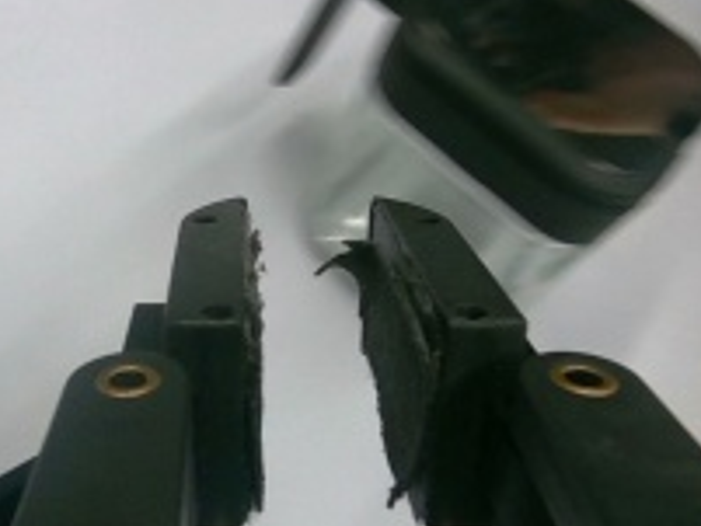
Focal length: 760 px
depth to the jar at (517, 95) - 7.1 inches.
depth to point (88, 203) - 8.9 inches.
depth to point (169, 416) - 2.7 inches.
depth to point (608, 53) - 7.9 inches.
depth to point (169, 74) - 10.4 inches.
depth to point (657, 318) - 11.3 inches.
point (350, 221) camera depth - 10.2 inches.
